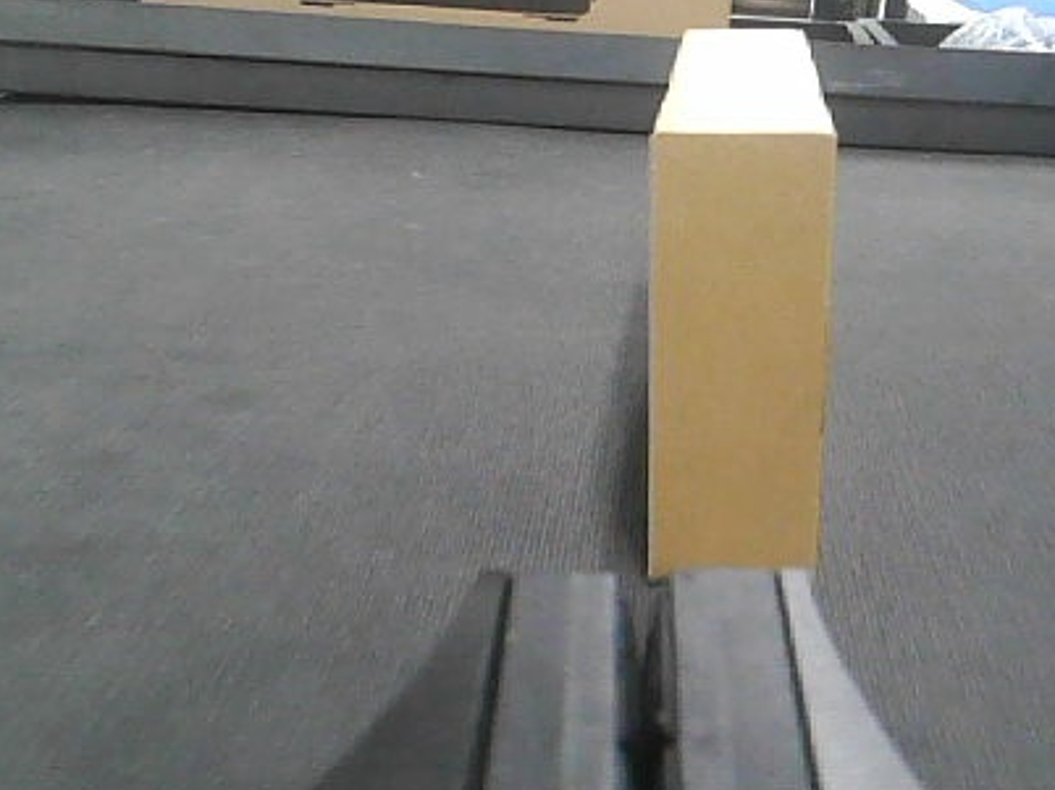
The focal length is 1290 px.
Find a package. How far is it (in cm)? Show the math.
Pixel: (741, 305)
Opposite edges: (649, 303), (830, 303)
Apparent span = 830 - 649 = 181 px
Real span ≈ 5.5 cm
Depth = focal length · real span / apparent span = 1290 · 5.5 / 181 = 39.2 cm
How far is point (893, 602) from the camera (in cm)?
41.9
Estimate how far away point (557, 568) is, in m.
0.42
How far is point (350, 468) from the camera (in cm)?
48.6
